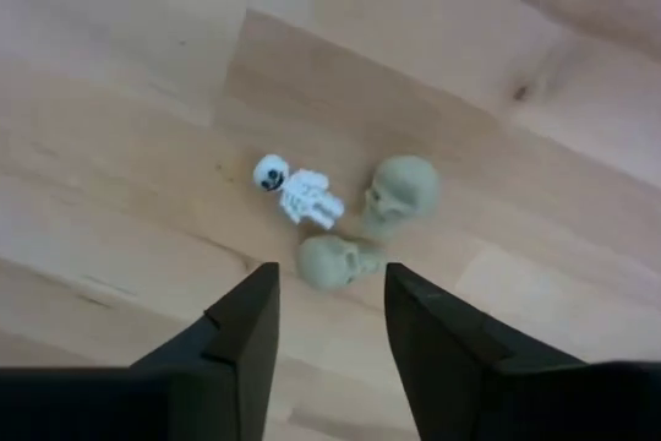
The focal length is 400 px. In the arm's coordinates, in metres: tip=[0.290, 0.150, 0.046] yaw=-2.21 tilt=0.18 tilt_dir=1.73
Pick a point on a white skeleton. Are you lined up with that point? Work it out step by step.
White skeleton: at (299, 194)
Going straight down, the gripper lands at: (347, 206)
Error right in the picture ≈ -0.017 m
Error up in the picture ≈ 0.009 m
Picture right, in the arm's axes = (cos(yaw), sin(yaw)) = (cos(-2.21), sin(-2.21)) = (-0.597, -0.803)
Picture up, in the arm's axes = (-sin(yaw), cos(yaw)) = (0.803, -0.597)
Move = error right × picture right + error up × picture up = -0.017 × (-0.597, -0.803) + 0.009 × (0.803, -0.597) = (0.017, 0.008) m
New position = tip + move = (0.290, 0.150) + (0.017, 0.008) = (0.307, 0.158) m
Distance to move = √(0.017² + 0.008²) = 0.019 m
Lined up (within 0.02 m)? 0.019 < 0.02, so yes
